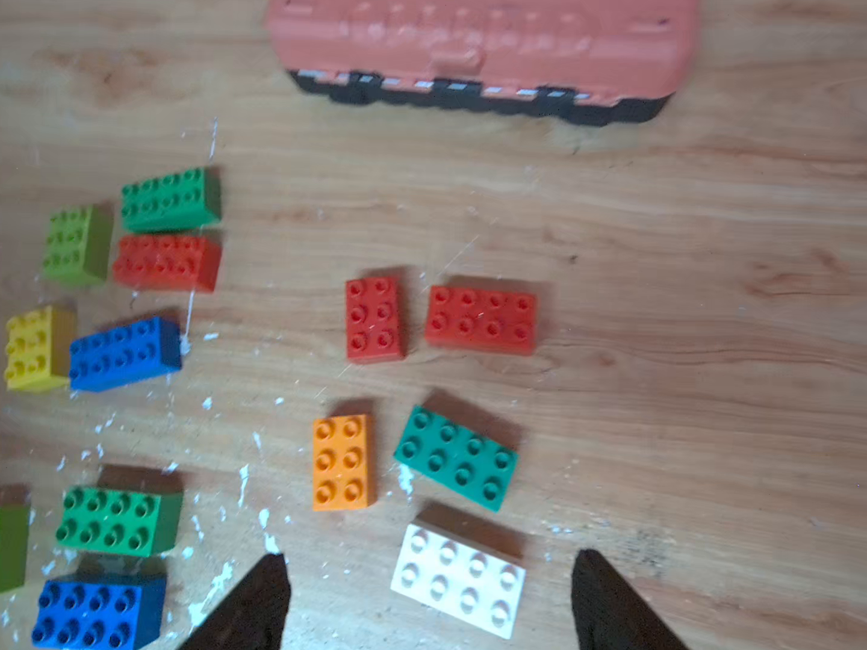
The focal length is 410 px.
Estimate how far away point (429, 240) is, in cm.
27.8
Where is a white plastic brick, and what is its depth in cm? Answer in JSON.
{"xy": [447, 574], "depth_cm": 21.0}
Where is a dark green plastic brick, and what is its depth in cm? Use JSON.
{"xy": [114, 522], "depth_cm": 23.9}
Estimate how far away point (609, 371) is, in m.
0.24
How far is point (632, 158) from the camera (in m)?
0.27
